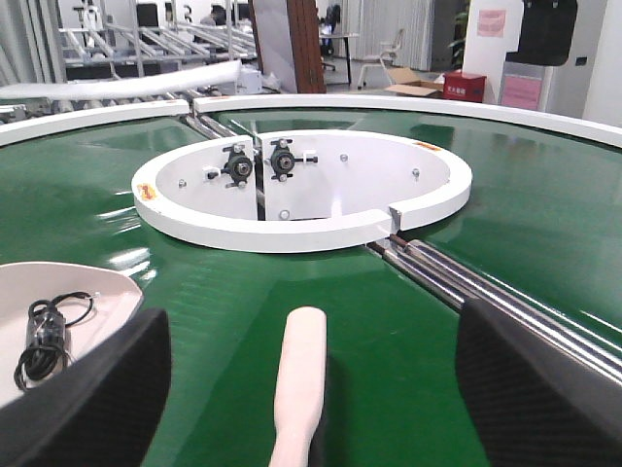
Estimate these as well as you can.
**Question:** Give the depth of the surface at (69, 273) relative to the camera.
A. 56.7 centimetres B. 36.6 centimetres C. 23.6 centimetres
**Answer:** A

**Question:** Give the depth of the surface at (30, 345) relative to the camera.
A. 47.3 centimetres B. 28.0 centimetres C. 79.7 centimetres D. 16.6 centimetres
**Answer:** A

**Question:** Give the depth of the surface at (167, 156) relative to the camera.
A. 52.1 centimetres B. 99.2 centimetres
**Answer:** B

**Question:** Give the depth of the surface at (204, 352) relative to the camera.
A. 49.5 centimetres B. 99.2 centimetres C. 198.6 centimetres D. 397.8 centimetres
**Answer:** A

